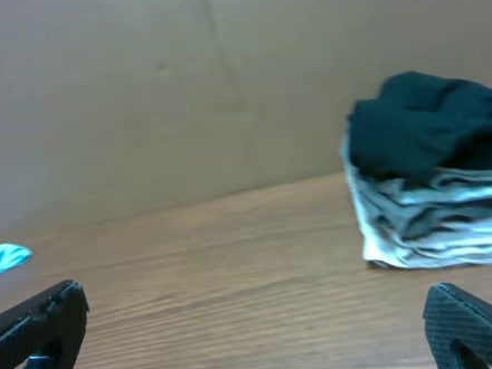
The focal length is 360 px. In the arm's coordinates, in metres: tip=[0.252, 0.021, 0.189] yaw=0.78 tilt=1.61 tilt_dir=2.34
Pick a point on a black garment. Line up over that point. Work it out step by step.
Black garment: at (445, 123)
Where the gripper would land: below the picture
Gap right in the picture ≈ 0.170 m
Gap up in the picture ≈ 0.270 m
Picture right, in the arm's axes = (cos(yaw), sin(yaw)) = (cos(0.78), sin(0.78)) = (0.711, 0.703)
Picture up, in the arm's axes = (-sin(yaw), cos(yaw)) = (-0.703, 0.711)
Move = gap right × picture right + gap up × picture up = 0.170 × (0.711, 0.703) + 0.270 × (-0.703, 0.711) = (-0.069, 0.311) m
New position = tip + move = (0.252, 0.021) + (-0.069, 0.311) = (0.183, 0.332) m
Distance to move = √((-0.069)² + 0.311²) = 0.319 m
Lined up before moving (within 0.02 m)? 0.319 ≥ 0.02, so no
